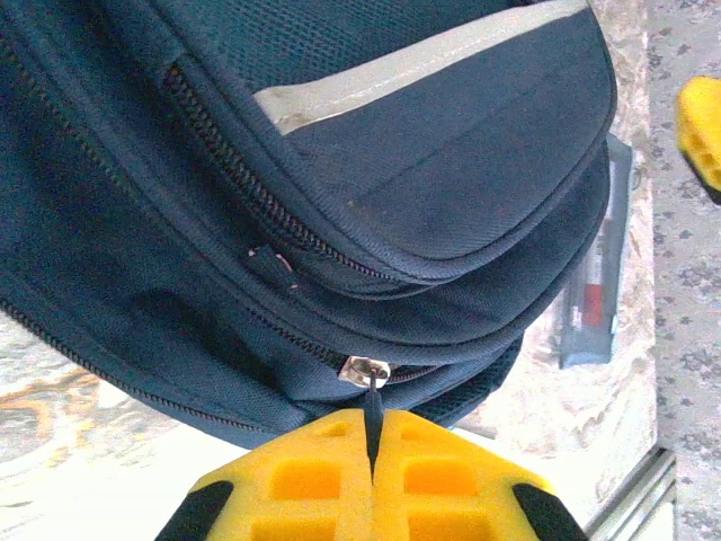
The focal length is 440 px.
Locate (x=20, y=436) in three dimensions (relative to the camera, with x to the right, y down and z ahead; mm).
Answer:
(-123, 61, 160)

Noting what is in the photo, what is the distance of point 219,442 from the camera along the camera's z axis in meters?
0.209

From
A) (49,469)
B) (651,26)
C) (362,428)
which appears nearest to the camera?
(362,428)

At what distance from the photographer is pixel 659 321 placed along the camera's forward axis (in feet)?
2.001

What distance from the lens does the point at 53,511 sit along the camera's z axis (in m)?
0.167

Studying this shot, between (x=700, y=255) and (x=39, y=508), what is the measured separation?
696mm

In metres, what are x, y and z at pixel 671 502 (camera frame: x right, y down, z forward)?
(0.462, 0.340, 0.644)

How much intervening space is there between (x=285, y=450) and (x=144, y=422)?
0.470 ft

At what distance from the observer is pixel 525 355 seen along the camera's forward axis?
14.94 inches

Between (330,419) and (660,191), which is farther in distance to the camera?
(660,191)

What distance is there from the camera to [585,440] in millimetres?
461

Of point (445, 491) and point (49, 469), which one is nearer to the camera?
point (445, 491)

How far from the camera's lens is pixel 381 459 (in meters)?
0.069

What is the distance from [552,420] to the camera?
0.415 meters

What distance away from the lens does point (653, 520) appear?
601mm

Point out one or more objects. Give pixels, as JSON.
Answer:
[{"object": "metal slider", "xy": [364, 370]}]

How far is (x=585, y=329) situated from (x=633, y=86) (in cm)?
28.3

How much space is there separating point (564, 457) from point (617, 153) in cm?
30.9
